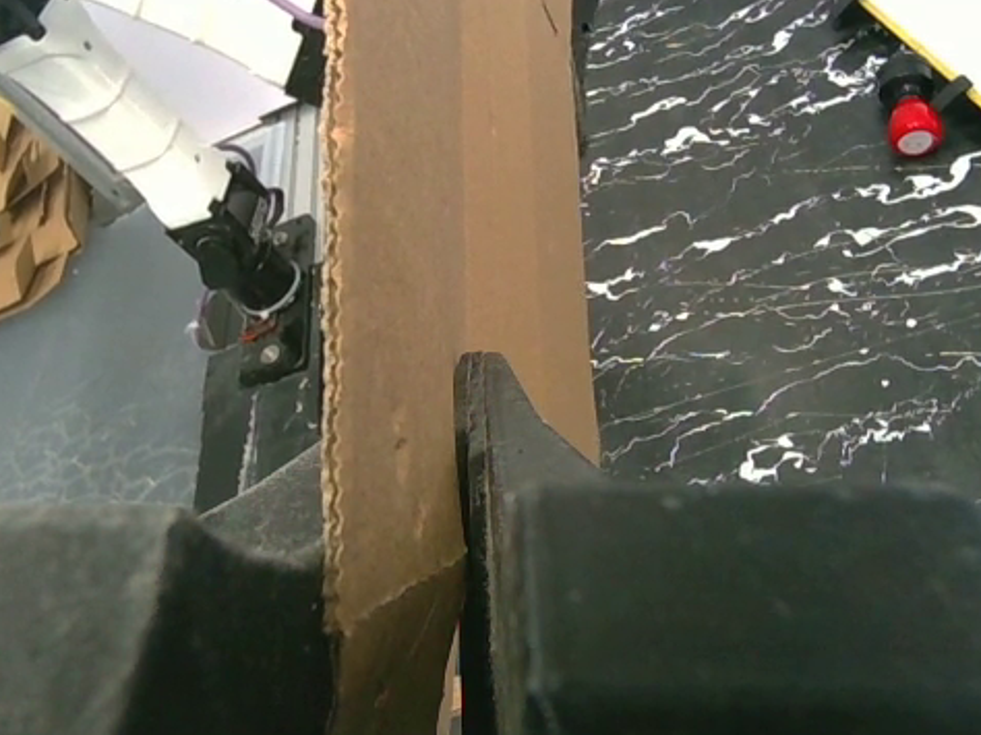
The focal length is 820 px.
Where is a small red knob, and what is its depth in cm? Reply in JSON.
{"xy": [915, 123], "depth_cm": 59.3}
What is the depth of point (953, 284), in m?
0.540
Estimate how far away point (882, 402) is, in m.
0.512
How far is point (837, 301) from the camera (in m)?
0.566
